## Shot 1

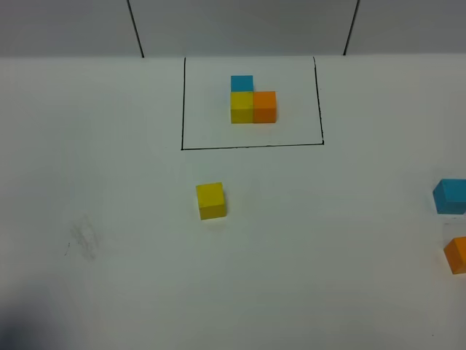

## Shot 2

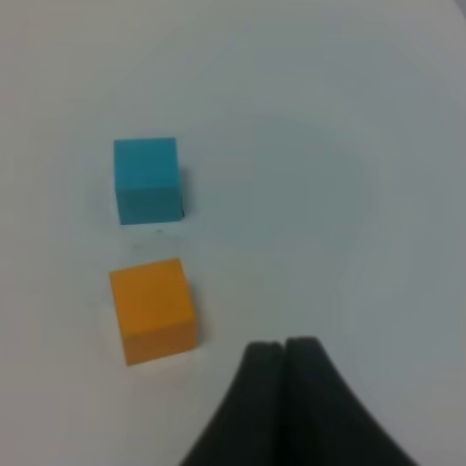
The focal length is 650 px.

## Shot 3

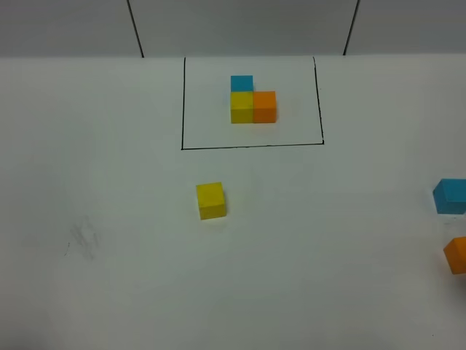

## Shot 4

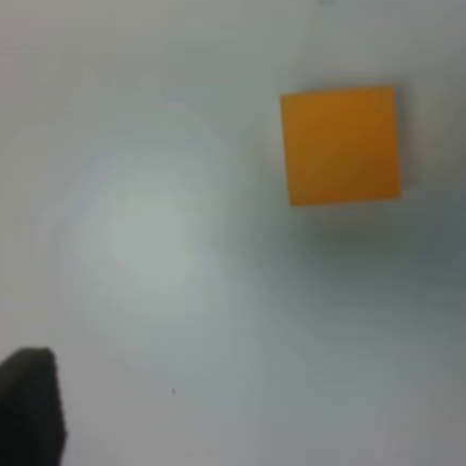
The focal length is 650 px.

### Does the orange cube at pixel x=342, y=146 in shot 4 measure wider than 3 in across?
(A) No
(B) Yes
A

